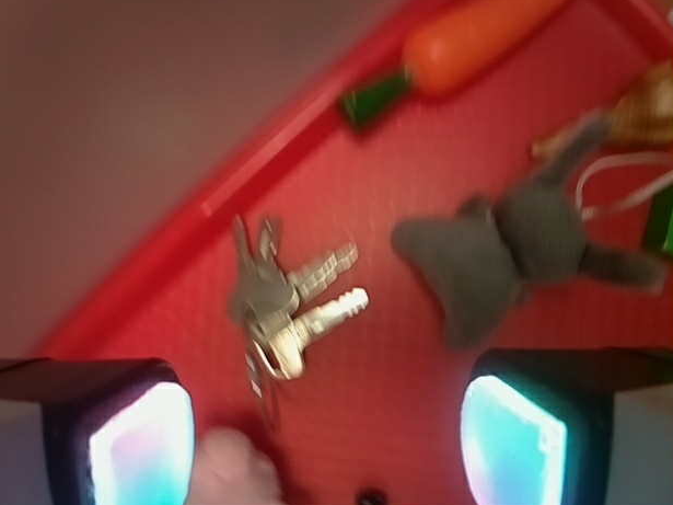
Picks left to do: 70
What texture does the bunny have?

Fuzzy

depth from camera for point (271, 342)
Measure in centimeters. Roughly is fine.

16cm

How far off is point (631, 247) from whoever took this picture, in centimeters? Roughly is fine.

15cm

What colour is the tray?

Red

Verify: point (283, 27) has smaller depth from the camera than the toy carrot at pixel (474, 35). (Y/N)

N

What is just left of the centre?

A bunch of keys

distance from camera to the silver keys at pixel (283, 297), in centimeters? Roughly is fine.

16cm

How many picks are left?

70 picks

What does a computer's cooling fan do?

It moves air to carry heat away from the computer's parts.

